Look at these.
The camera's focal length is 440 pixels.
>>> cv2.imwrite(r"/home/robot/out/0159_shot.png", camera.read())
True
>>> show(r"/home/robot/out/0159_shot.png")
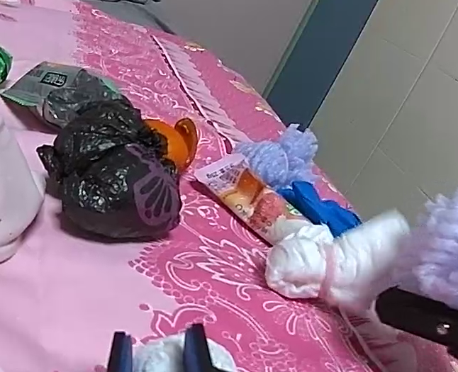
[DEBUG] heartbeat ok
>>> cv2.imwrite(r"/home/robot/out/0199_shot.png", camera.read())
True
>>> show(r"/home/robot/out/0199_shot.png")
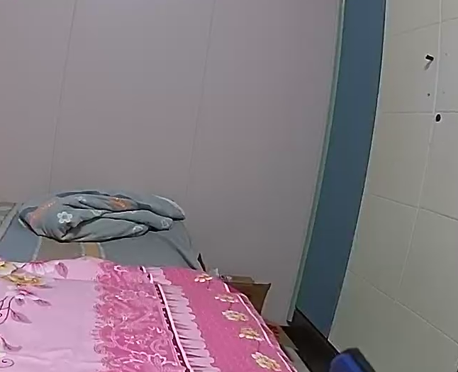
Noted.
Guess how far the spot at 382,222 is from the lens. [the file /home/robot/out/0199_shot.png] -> Approximately 151.0cm.
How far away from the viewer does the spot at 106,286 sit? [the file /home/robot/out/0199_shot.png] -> It's about 81.2cm away.
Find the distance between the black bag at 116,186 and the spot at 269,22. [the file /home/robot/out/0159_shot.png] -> roughly 174.3cm
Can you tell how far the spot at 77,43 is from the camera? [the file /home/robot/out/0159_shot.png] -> Close to 47.2cm.
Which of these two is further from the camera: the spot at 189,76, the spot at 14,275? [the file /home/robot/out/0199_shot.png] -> The spot at 189,76 is further away.
